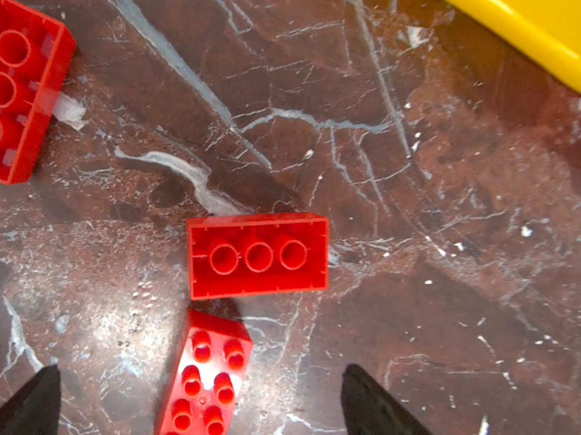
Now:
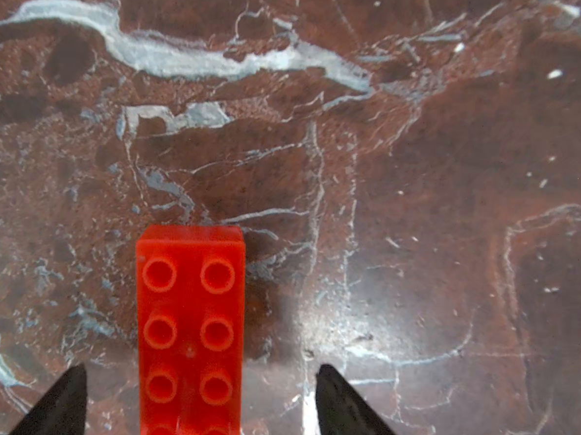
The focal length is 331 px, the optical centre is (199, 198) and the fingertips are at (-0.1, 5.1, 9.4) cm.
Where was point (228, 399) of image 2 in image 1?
out of view
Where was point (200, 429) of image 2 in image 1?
out of view
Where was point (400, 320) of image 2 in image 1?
[322, 402]
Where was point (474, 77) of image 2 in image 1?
[390, 272]
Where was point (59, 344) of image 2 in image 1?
[99, 375]
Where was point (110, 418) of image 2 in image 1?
out of view
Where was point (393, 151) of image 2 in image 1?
[341, 301]
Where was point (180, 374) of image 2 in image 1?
[196, 416]
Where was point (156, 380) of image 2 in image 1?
[180, 418]
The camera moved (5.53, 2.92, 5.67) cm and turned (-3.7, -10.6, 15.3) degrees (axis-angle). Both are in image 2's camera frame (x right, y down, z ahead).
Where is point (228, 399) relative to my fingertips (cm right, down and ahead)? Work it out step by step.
In image 1: out of view, so can't triangulate
Depth ≈ 9.6 cm
Right of the camera ≈ 0.8 cm
Down from the camera ≈ 5.5 cm
From the fingertips = (right, down, depth) - fingertips = (0.8, 5.5, 9.6) - (-0.1, 5.1, 9.4) = (0.9, 0.4, 0.2) cm
Between the fingers? yes
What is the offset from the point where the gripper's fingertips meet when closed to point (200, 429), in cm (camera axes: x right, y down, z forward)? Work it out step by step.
In image 1: out of view, so can't triangulate
Depth ≈ 10.1 cm
Right of the camera ≈ 0.0 cm
Down from the camera ≈ 6.6 cm
From the fingertips = (right, down, depth) - fingertips = (0.0, 6.6, 10.1) - (-0.1, 5.1, 9.4) = (0.1, 1.5, 0.7) cm
Between the fingers? maybe
